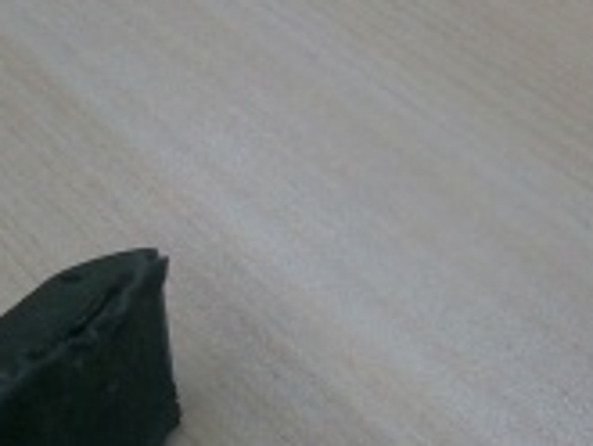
[INFO] true distance the surface at 494,59 to the surface at 551,131 (mm): 17
[INFO] lens-to-surface at 551,131 distance (mm): 118
[INFO] the surface at 19,242 distance to camera (mm): 121
[INFO] the surface at 429,192 camera range (mm): 115
[INFO] measured depth of the surface at 494,59 (mm): 126
[INFO] measured depth of the surface at 325,149 (mm): 122
